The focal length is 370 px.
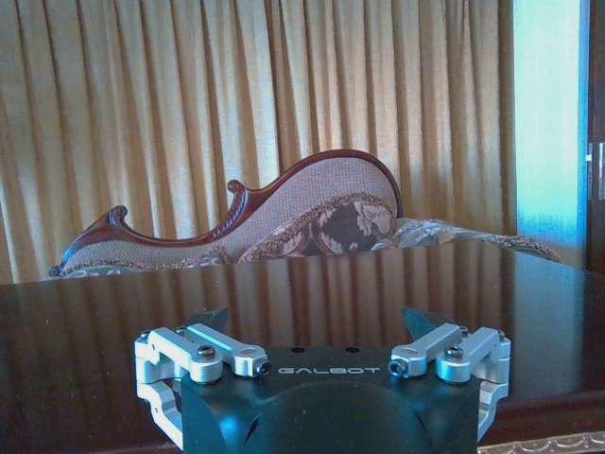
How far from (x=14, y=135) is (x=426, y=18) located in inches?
102.48

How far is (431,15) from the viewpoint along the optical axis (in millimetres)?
2304

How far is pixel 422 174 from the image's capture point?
2404 mm

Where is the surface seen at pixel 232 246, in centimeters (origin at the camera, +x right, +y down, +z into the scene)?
(-31.0, 8.0, 173.8)

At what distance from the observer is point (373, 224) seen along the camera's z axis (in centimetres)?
154.1

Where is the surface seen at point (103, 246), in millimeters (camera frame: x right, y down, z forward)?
(-901, 79, 1702)

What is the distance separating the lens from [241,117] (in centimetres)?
224.1

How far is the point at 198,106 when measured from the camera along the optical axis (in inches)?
87.30

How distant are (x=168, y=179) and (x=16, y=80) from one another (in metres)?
1.007

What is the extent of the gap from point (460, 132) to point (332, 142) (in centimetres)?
85.3

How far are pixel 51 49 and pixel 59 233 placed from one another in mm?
1073

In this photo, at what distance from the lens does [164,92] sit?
7.204 feet

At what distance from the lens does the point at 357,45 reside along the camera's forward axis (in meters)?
2.297

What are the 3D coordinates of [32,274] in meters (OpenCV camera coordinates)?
(-1.627, 0.279, 2.243)

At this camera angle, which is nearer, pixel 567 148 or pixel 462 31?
pixel 567 148

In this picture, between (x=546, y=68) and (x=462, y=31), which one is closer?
(x=546, y=68)

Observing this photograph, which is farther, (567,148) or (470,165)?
(470,165)

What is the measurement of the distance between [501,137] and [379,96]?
0.842m

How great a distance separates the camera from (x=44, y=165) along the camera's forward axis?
2.187 metres

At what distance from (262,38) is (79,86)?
3.644ft

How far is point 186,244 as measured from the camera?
1764 mm
